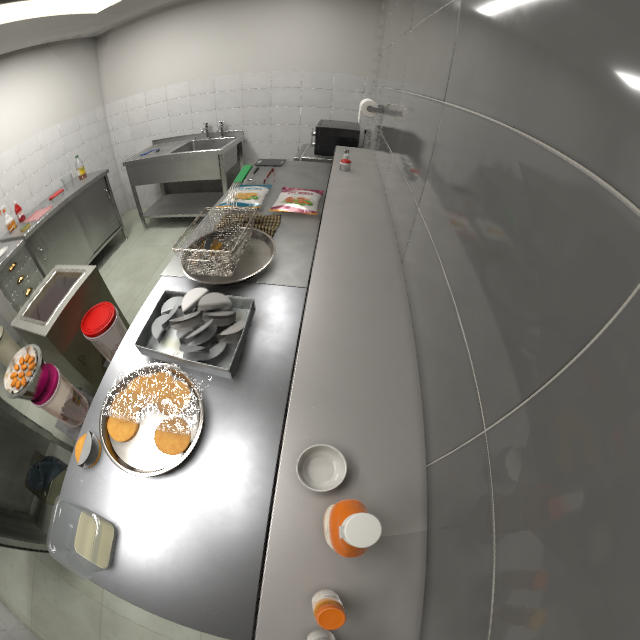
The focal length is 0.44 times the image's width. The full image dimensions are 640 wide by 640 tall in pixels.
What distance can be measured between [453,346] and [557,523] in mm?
333

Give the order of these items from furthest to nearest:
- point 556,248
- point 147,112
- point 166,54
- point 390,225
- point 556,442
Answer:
point 147,112, point 166,54, point 390,225, point 556,248, point 556,442

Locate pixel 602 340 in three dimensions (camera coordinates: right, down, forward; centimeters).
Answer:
(22.5, 1.6, 14.1)

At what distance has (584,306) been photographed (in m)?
0.165

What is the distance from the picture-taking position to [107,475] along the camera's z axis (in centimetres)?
48.9

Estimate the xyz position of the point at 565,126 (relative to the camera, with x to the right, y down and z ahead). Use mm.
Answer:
(249, -196, 154)

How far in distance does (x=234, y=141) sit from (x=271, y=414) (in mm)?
2639

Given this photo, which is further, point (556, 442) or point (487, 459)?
point (487, 459)

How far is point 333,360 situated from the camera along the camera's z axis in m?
0.600

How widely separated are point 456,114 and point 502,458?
23.84 inches

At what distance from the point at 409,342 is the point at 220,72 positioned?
10.098 ft

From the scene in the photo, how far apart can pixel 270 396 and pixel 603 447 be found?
0.679 metres

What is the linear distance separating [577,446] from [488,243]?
0.963 feet

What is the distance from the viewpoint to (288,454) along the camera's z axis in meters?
0.461

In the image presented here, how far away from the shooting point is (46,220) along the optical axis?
4.621 feet

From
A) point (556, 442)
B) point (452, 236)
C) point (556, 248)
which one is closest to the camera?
point (556, 442)

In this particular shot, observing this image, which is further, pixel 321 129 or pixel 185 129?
pixel 185 129

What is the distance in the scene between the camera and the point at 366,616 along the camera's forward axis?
265mm

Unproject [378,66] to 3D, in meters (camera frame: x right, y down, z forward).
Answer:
(0.481, -2.084, 1.595)

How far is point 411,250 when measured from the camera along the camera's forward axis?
745 mm

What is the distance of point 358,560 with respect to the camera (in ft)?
1.107

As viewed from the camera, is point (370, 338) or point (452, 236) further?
point (370, 338)

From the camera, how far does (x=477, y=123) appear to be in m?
0.339
